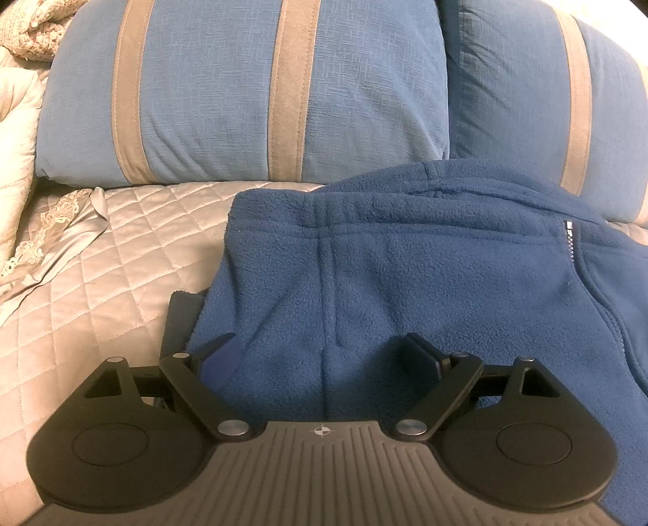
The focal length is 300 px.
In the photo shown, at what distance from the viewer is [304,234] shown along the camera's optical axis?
16.2cm

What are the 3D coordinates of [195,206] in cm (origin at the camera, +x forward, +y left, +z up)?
(30.8, 13.8, 7.4)

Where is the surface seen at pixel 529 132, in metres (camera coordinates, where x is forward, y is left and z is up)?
(0.271, -0.253, 0.171)

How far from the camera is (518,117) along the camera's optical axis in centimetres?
26.7

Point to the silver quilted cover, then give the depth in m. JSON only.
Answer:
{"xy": [101, 275], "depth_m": 0.226}

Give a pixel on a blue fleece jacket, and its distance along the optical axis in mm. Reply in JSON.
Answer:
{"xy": [405, 275], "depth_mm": 150}

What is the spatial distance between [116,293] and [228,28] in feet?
0.952

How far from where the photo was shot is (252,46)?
0.246 m

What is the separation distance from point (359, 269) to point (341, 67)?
0.237 metres

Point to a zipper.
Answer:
(570,239)

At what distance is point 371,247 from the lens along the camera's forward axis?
0.157 meters

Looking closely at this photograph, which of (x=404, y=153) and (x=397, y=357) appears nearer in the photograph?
(x=397, y=357)

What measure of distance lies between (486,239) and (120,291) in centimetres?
27.2

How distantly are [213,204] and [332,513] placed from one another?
1.040 feet

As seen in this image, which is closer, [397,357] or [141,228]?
[397,357]

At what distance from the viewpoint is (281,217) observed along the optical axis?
0.534 feet

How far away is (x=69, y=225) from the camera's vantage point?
273mm

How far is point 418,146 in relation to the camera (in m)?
0.295

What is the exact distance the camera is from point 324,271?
6.12 inches

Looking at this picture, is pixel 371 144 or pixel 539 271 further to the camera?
pixel 371 144
